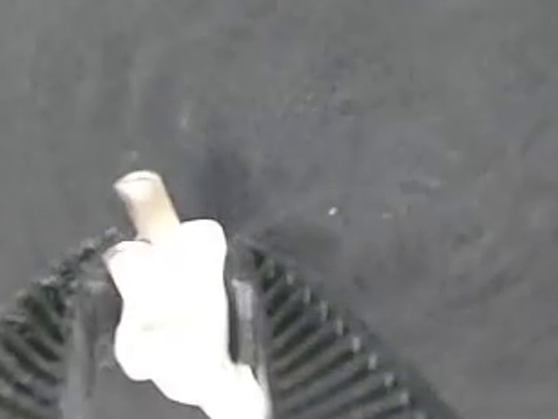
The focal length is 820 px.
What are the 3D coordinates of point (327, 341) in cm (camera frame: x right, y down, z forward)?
(0.6, 1.6, 10.4)

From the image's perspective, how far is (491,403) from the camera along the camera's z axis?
0.163 meters

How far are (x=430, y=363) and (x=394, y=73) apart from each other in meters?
0.057

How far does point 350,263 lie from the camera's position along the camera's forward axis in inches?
5.73

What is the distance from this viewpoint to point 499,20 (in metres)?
0.130

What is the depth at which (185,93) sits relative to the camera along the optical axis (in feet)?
0.421

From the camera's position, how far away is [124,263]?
0.118 m

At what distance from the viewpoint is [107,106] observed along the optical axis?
5.02 inches

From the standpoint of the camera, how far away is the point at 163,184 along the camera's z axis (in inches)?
5.29

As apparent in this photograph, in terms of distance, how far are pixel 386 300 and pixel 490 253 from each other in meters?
0.020

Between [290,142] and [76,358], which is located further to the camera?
[290,142]

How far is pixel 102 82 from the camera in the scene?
0.413 ft

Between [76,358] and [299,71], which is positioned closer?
[76,358]

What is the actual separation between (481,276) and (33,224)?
79 mm

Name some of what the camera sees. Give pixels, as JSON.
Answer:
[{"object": "small white two-prong plug", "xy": [180, 314]}]

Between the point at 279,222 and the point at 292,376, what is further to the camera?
the point at 279,222

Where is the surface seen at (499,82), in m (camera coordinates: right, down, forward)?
(0.035, -0.021, 0.135)
